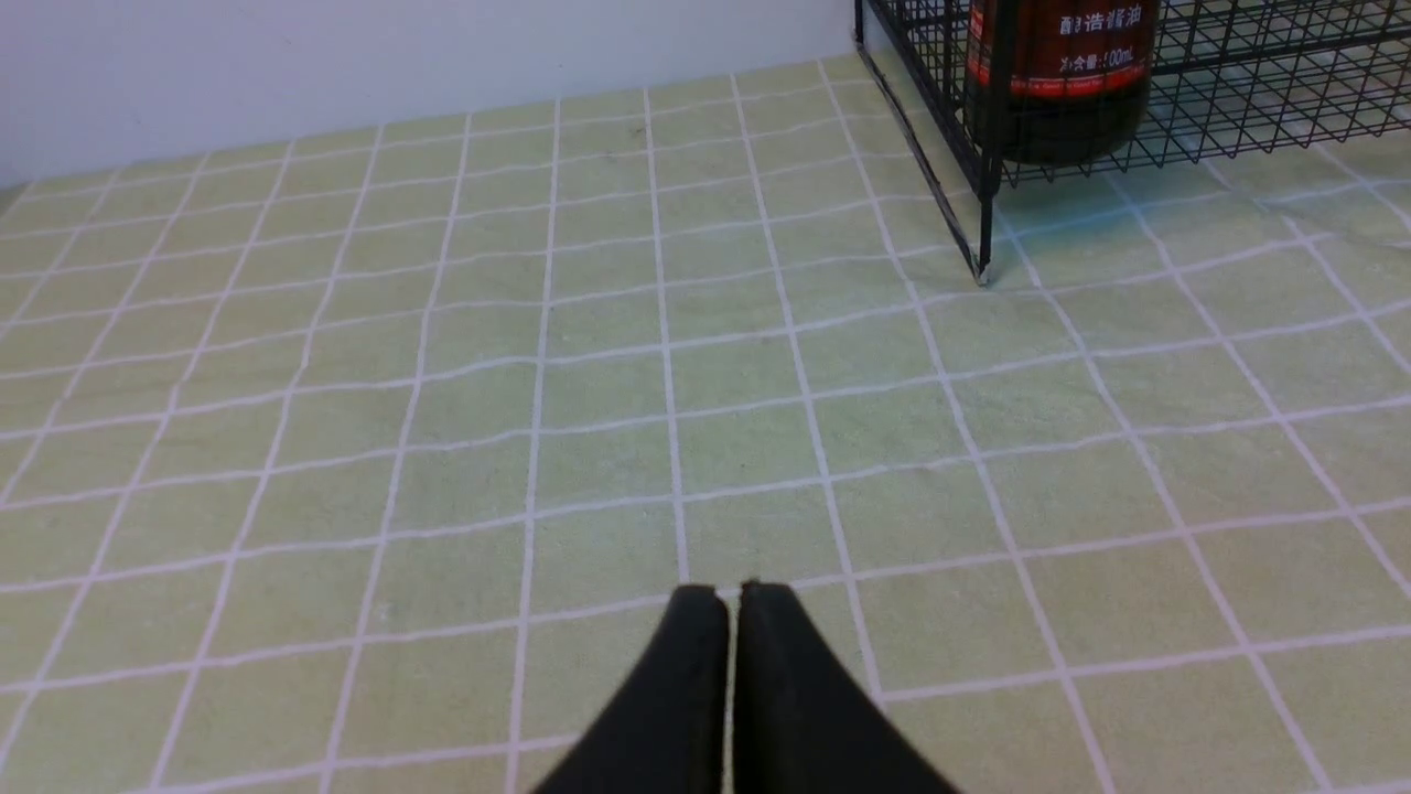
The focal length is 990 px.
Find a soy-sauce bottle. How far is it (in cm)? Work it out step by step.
Pixel: (1080, 86)
Opposite edges: (965, 83), (1150, 83)
Span in the image = 1150 - 965 = 185 px
True span ~ 6.2 cm
Depth = focal length * true span / span in the image = 990 * 6.2 / 185 = 33.2 cm
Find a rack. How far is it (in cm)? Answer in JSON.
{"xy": [1281, 73], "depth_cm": 47.8}
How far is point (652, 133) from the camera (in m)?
0.518
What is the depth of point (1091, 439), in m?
0.323
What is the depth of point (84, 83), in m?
0.527
